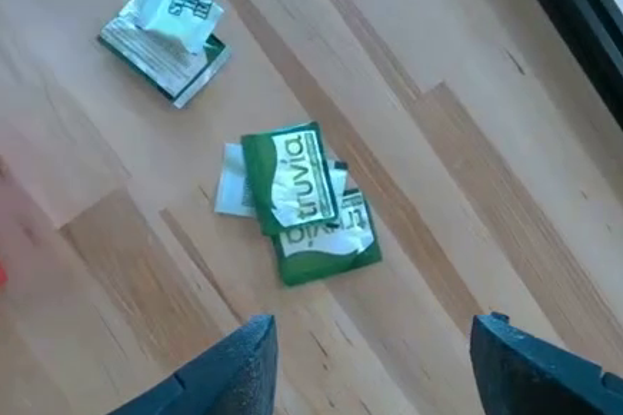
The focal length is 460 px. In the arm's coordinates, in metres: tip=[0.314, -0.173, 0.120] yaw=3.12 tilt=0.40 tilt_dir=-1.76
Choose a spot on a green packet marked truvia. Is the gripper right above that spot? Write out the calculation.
Green packet marked truvia: pixel (323, 251)
Spot straight below the gripper: (337, 297)
Offset right in the image ≈ -0.008 m
Offset up in the image ≈ 0.024 m
Image right, in the arm's axes = (cos(yaw), sin(yaw)) = (cos(3.12), sin(3.12)) = (-1.000, 0.022)
Image up, in the arm's axes = (-sin(yaw), cos(yaw)) = (-0.022, -1.000)
Move = offset right * image right + offset up * image up = -0.008 * (-1.000, 0.022) + 0.024 * (-0.022, -1.000) = (0.007, -0.024) m
New position = tip + move = (0.314, -0.173) + (0.007, -0.024) = (0.321, -0.197) m
Length of the move = sqrt(0.007^2 + (-0.024)^2) = 0.025 m
Lined up (within 0.02 m)? 0.025 >= 0.02, so no
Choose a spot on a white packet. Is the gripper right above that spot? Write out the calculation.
White packet: pixel (180, 16)
Spot straight below the gripper: (337, 297)
Offset right in the image ≈ -0.078 m
Offset up in the image ≈ 0.138 m
Image right, in the arm's axes = (cos(yaw), sin(yaw)) = (cos(3.12), sin(3.12)) = (-1.000, 0.022)
Image up, in the arm's axes = (-sin(yaw), cos(yaw)) = (-0.022, -1.000)
Move = offset right * image right + offset up * image up = -0.078 * (-1.000, 0.022) + 0.138 * (-0.022, -1.000) = (0.075, -0.140) m
New position = tip + move = (0.314, -0.173) + (0.075, -0.140) = (0.389, -0.313) m
Length of the move = sqrt(0.075^2 + (-0.140)^2) = 0.159 m
Lined up (within 0.02 m)? 0.159 >= 0.02, so no
